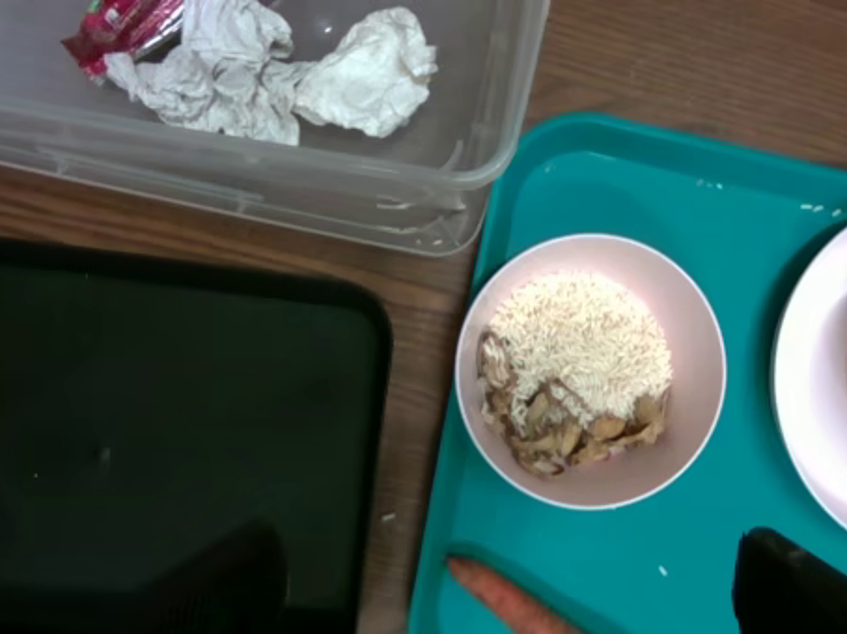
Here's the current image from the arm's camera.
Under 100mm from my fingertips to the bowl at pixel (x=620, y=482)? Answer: No.
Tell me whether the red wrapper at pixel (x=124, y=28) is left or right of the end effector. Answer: left
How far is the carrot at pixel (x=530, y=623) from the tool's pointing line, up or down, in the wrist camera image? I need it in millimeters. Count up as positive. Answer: -176
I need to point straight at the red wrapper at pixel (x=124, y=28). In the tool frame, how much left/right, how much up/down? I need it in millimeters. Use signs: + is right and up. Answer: -163, 78
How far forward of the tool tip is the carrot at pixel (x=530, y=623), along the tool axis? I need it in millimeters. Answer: 127
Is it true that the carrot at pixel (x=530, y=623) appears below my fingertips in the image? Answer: Yes.
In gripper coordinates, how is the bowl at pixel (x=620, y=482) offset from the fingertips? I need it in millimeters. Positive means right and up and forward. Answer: 49, -109, 149
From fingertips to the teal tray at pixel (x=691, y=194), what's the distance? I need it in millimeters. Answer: 267
